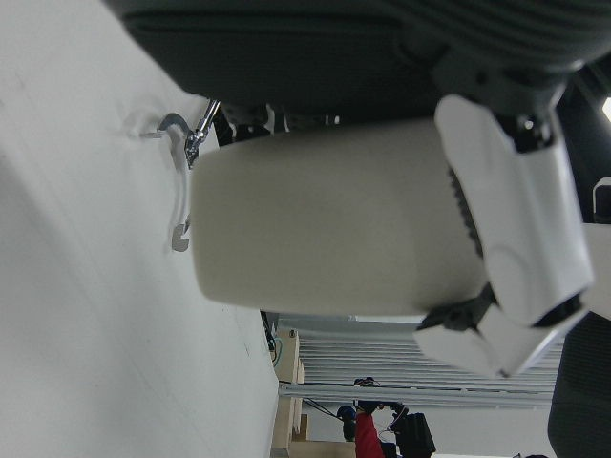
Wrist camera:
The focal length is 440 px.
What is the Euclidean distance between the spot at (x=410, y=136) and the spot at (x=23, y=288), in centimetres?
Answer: 29.7
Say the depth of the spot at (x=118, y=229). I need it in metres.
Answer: 0.426
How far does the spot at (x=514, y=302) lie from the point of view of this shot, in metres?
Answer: 0.087
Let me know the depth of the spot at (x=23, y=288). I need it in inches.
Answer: 11.9
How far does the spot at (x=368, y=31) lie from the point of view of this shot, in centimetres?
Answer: 8.1
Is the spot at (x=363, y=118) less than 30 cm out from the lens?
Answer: yes
